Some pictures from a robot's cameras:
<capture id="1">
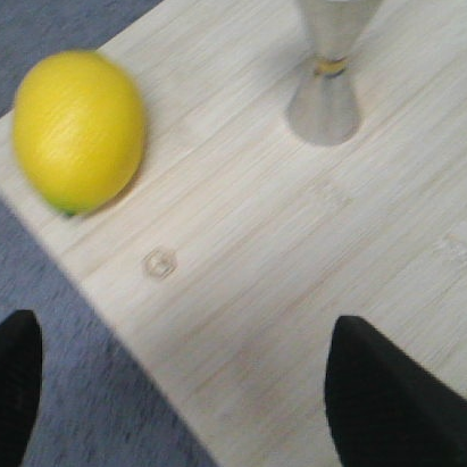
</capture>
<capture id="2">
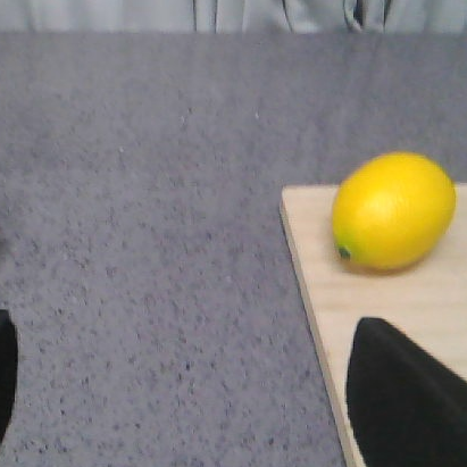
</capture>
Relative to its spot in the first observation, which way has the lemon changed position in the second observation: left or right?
Right

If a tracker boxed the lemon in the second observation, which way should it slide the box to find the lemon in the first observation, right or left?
Left

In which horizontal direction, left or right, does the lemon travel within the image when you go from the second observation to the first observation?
Left

